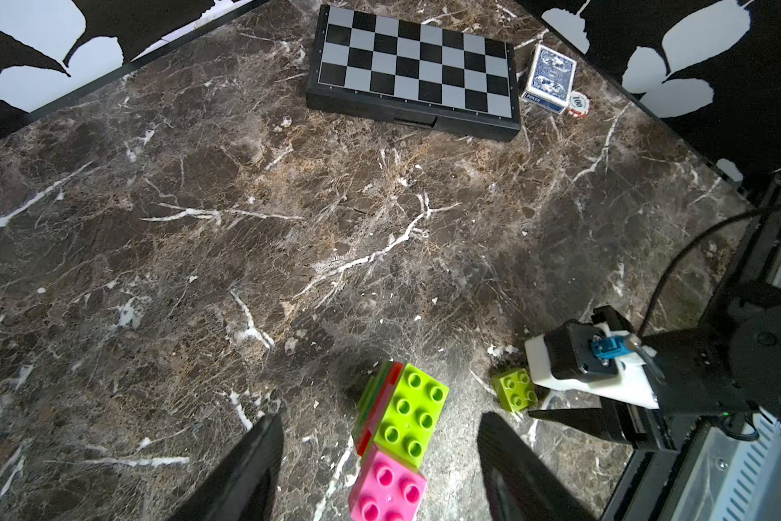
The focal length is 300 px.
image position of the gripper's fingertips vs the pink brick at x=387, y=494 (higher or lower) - higher
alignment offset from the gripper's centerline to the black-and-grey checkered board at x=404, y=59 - 4.0 cm right and 12.9 cm up
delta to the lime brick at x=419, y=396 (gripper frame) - 2.8 cm right, 7.2 cm down and 6.9 cm forward
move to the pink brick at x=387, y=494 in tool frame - 0.6 cm right, 8.5 cm down and 2.4 cm forward
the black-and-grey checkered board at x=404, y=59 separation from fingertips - 42.8 cm
